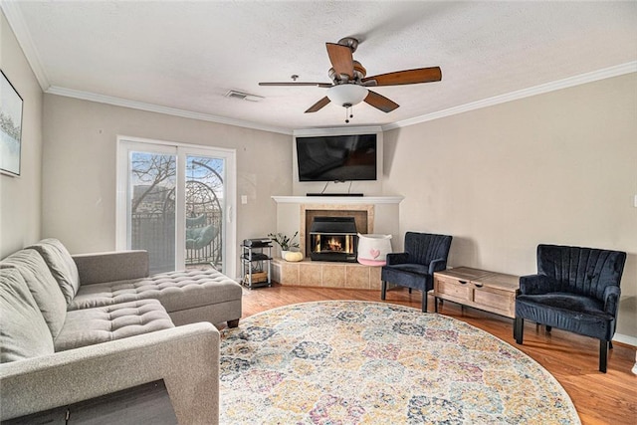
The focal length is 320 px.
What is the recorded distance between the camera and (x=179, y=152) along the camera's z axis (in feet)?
14.3

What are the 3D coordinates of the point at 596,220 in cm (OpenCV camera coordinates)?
(267, 8, 308)

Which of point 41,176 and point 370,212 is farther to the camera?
point 370,212

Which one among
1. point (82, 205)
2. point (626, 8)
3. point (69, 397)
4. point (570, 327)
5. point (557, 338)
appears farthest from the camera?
point (82, 205)

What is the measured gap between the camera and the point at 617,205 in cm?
295

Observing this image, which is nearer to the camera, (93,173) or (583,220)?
(583,220)

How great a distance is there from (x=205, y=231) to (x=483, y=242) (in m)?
3.73

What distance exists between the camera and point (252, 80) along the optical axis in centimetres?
323

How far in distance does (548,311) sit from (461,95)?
2.41 meters

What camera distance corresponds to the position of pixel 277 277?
16.5 ft

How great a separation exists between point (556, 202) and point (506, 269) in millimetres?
914

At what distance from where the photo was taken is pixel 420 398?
2061 mm

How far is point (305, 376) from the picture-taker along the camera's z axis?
230 centimetres

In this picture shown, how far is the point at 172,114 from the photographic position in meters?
4.27

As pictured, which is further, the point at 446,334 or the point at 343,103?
the point at 446,334

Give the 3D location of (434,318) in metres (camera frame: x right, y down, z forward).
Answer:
(1.26, 1.15, 3.47)

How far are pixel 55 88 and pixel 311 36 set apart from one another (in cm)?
299

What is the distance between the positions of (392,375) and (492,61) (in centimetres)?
273

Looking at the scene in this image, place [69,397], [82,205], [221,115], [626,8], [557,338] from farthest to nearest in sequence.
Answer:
[221,115] > [82,205] > [557,338] > [626,8] > [69,397]

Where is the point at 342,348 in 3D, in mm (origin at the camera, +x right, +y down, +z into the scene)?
(209, 1166, 2736)

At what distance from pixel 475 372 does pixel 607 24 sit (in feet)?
8.65

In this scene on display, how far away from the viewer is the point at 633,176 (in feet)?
9.41

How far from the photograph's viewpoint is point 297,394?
2086mm
